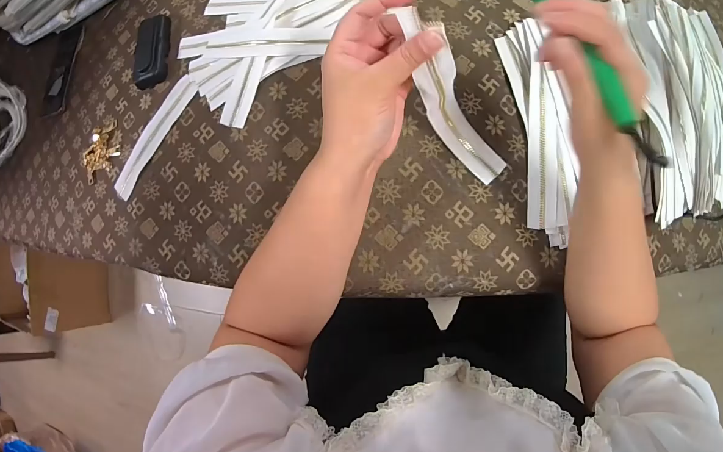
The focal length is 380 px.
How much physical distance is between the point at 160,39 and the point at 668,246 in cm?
68.4

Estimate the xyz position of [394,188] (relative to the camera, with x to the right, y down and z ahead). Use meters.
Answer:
(0.033, -0.037, 0.372)

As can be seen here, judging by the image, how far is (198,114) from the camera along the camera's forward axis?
1.332ft

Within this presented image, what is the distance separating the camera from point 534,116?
1.146 feet

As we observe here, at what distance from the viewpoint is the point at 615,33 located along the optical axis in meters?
0.161

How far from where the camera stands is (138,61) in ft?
1.284

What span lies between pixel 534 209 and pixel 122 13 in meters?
0.651

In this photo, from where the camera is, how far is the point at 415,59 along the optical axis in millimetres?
225

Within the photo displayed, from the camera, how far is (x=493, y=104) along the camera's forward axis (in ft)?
1.195

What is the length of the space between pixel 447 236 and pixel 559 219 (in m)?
0.119

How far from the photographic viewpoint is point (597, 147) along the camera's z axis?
0.204 meters

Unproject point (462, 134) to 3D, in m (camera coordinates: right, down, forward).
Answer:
(0.097, -0.086, 0.342)

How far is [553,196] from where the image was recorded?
34.5 cm

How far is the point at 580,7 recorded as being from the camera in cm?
17.1

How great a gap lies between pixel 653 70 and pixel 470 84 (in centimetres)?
22.1

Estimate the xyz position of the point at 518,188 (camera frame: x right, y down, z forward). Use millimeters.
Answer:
(161, -35, 359)

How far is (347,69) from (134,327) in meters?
1.429

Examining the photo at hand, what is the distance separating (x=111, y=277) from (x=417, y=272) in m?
1.374
